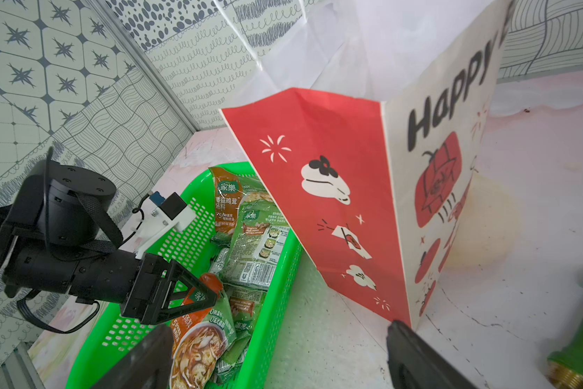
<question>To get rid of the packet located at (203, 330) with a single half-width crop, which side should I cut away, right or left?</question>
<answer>Left.</answer>
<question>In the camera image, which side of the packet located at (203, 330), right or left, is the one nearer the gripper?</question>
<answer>Right.</answer>
